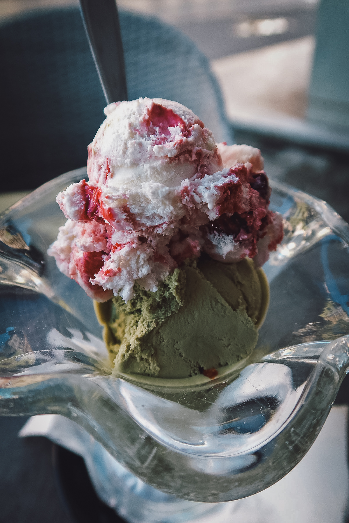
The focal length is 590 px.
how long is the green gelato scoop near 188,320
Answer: About 57 millimeters.
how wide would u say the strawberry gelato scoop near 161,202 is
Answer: The strawberry gelato scoop near 161,202: about 72 millimeters.
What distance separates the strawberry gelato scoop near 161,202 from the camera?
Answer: Depth: 180 millimeters.
